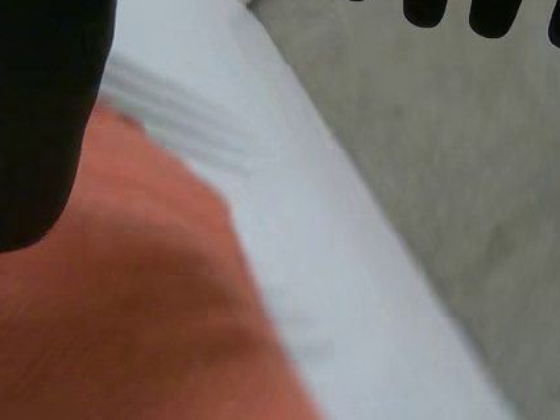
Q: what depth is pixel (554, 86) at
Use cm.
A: That's 62.0 centimeters.
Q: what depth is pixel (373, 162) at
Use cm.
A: That's 75.1 centimeters.
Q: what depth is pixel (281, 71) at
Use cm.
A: That's 80.0 centimeters.
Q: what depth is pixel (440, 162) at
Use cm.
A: That's 69.2 centimeters.
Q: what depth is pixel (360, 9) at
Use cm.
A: That's 80.6 centimeters.
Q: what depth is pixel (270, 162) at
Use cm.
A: That's 50.3 centimeters.
